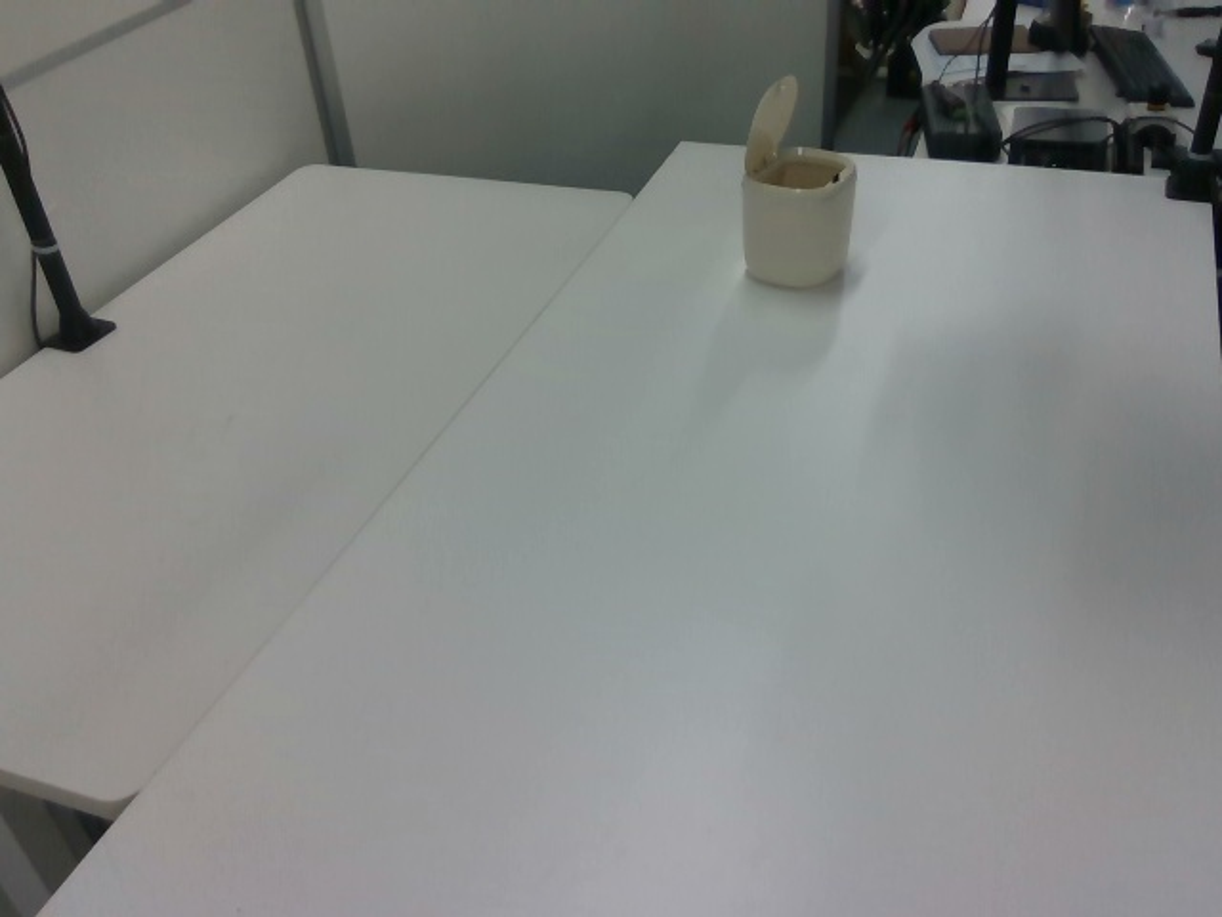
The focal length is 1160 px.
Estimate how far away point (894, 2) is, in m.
1.147
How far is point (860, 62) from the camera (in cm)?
121.0
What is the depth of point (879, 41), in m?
1.186
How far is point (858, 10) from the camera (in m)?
1.135
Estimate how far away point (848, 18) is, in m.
1.161
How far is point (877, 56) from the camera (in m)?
1.216
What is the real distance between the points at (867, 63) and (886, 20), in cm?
5.7
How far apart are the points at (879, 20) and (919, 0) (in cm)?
4.1
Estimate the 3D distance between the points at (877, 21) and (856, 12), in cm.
5.3
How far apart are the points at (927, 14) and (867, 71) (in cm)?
7.9
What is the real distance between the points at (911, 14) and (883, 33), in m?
0.034
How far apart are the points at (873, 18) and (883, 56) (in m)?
0.045
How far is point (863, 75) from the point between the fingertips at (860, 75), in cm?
1.8
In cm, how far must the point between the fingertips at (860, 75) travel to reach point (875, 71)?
1.8
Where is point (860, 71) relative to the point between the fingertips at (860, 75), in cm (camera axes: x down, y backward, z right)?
0.2, 1.9, -0.4
